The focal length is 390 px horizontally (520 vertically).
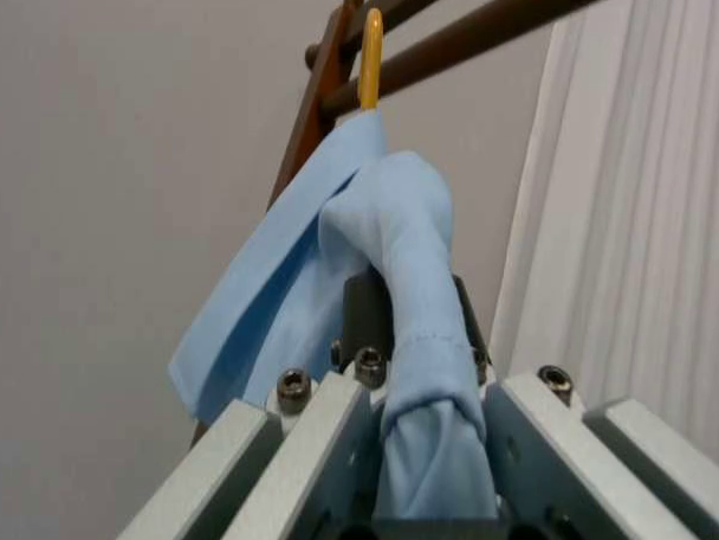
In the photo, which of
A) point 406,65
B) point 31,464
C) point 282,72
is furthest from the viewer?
point 282,72

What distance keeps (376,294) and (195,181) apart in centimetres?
45.4

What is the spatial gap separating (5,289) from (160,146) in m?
0.201

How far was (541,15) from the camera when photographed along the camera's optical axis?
0.701 ft

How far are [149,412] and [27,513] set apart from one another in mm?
133

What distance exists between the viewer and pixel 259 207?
21.41 inches

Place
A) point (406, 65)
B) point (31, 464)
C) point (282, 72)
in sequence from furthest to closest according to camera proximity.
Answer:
point (282, 72)
point (31, 464)
point (406, 65)

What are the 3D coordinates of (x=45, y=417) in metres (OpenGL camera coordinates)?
(-0.348, -0.122, -0.419)

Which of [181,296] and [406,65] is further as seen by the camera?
[181,296]

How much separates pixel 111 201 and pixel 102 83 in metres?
0.108

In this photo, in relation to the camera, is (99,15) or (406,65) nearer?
(406,65)

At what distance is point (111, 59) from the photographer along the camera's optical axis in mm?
466

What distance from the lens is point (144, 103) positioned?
18.91 inches

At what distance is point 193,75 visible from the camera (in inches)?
20.00

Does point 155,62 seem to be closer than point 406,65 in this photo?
No

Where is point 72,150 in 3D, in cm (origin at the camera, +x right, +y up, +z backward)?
(-33.6, 10.4, -44.5)

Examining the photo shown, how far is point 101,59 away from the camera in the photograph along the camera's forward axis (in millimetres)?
460

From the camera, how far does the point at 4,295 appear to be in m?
0.408

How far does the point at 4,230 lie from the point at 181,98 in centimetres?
22.3

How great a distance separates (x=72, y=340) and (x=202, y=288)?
5.79 inches

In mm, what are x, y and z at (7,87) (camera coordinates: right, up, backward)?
(-389, 151, -419)

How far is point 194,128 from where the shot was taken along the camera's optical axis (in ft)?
1.662

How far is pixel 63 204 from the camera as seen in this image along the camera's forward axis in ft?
1.436
